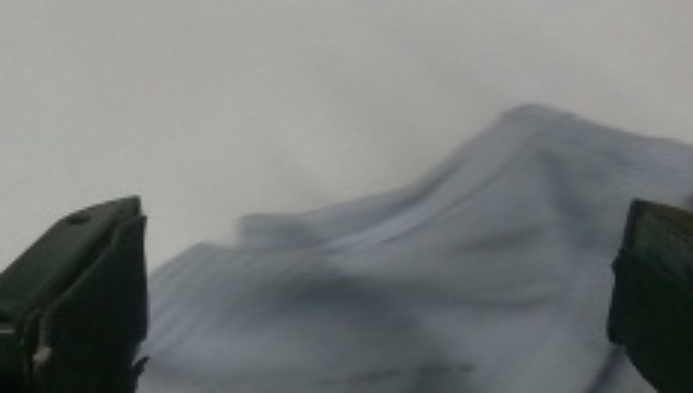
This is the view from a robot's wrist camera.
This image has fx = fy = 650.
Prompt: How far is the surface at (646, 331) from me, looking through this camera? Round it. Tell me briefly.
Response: The surface at (646, 331) is at a depth of 0.10 meters.

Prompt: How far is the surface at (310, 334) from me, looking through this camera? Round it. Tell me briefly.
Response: The surface at (310, 334) is at a depth of 0.18 meters.

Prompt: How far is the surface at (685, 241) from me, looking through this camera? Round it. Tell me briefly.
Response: The surface at (685, 241) is at a depth of 0.09 meters.

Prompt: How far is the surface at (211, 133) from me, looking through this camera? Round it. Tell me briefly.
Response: The surface at (211, 133) is at a depth of 0.22 meters.

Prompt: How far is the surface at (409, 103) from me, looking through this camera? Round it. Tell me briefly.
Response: The surface at (409, 103) is at a depth of 0.22 meters.

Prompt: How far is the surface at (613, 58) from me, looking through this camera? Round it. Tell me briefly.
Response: The surface at (613, 58) is at a depth of 0.22 meters.

